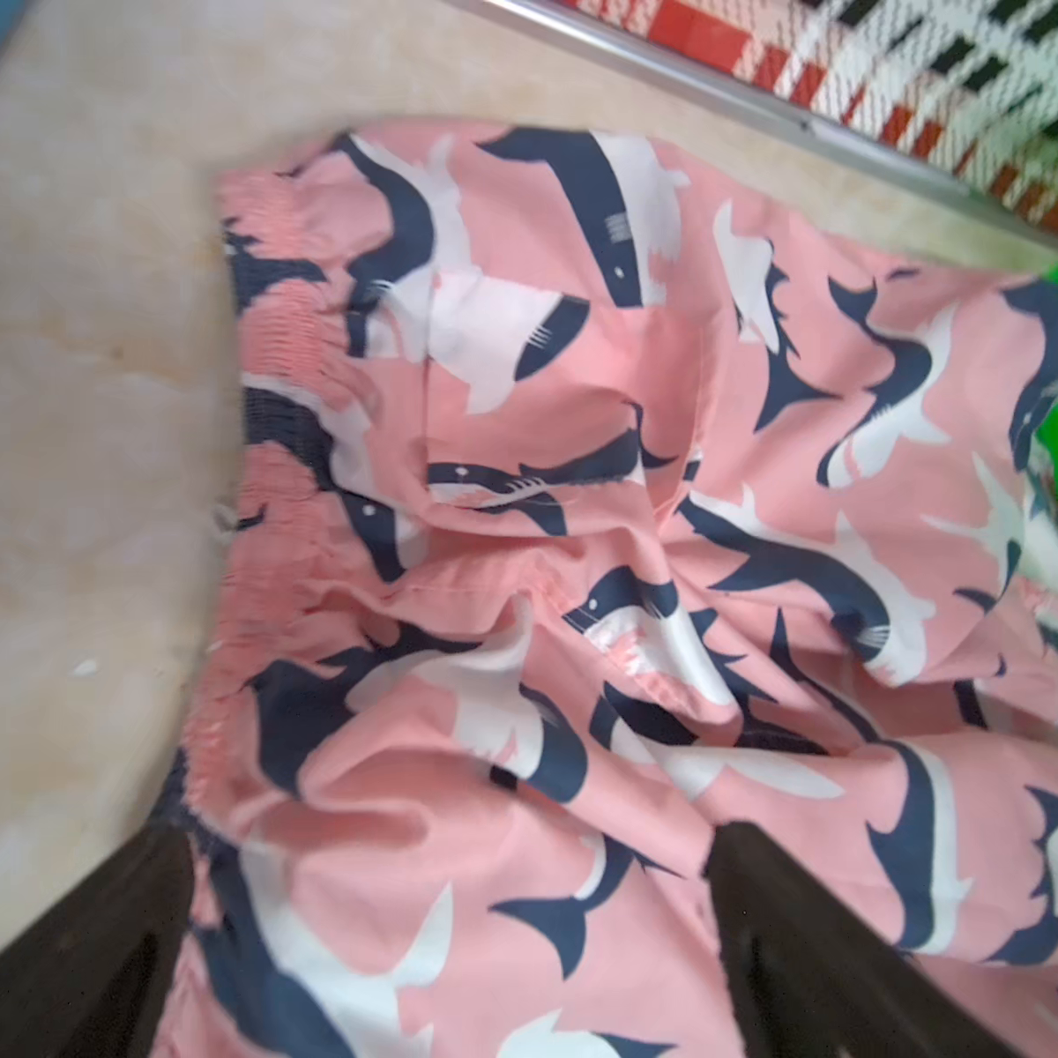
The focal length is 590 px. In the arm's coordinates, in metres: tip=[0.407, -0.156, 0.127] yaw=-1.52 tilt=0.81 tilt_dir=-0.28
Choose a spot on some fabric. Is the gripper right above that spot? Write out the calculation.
Fabric: pixel (654, 575)
Where the gripper would land: (330, 781)
Offset right in the image ≈ 0.107 m
Offset up in the image ≈ 0.066 m
Image right, in the arm's axes = (cos(yaw), sin(yaw)) = (cos(-1.52), sin(-1.52)) = (0.051, -0.999)
Image up, in the arm's axes = (-sin(yaw), cos(yaw)) = (0.999, 0.051)
Move = offset right × image right + offset up × image up = 0.107 × (0.051, -0.999) + 0.066 × (0.999, 0.051) = (0.071, -0.104) m
Goal = tip + move = (0.407, -0.156) + (0.071, -0.104) = (0.478, -0.260) m
Length of the move = √(0.071² + (-0.104)²) = 0.126 m
Lined up (within 0.02 m)? 0.126 ≥ 0.02, so no
